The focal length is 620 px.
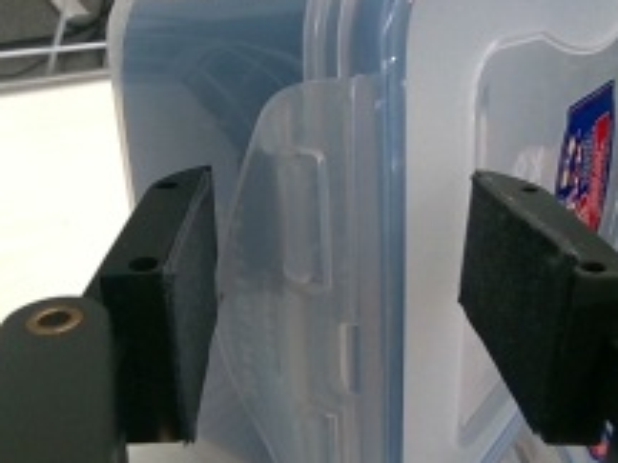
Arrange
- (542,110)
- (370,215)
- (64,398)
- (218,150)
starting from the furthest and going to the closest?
(542,110)
(218,150)
(370,215)
(64,398)

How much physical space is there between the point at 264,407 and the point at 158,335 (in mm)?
83

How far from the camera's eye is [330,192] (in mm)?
113

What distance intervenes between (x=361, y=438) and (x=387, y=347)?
28mm

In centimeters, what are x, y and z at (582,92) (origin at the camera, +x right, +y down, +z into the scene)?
(9.0, -4.6, 20.6)

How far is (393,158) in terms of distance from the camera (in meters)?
0.10

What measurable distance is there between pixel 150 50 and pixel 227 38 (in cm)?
3.0

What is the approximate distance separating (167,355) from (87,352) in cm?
1.7

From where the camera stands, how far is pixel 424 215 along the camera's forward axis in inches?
5.24

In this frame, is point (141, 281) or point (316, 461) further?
point (316, 461)

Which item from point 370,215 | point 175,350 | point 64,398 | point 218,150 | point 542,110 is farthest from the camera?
point 542,110

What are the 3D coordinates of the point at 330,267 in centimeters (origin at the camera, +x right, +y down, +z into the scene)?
(0.4, 0.7, 12.1)

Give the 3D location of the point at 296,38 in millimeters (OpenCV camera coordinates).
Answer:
(-2, -35, 112)

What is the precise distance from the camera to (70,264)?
1.347 feet

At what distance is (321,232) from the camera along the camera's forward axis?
0.12 m

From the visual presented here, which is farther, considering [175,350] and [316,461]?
[316,461]

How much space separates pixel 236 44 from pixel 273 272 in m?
0.05

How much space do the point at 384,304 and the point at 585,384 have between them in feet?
0.13

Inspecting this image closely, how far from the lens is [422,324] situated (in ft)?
0.48

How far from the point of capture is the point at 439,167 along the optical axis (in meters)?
0.14

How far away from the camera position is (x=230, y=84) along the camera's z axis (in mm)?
131

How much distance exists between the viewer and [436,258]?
14.4 cm

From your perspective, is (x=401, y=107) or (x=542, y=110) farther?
(x=542, y=110)
